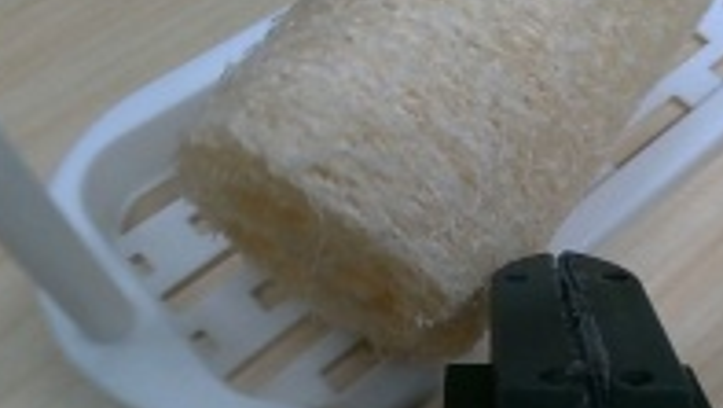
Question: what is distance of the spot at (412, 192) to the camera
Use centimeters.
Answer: 9.7 cm

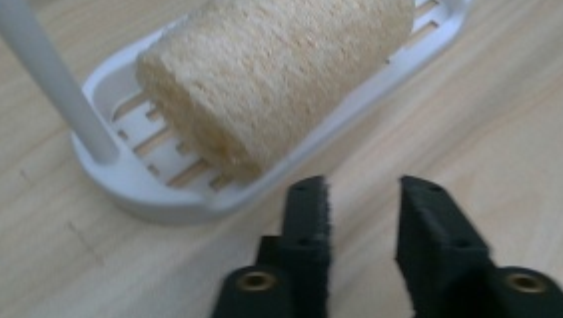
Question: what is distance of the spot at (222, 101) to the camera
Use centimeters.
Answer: 11.1 cm

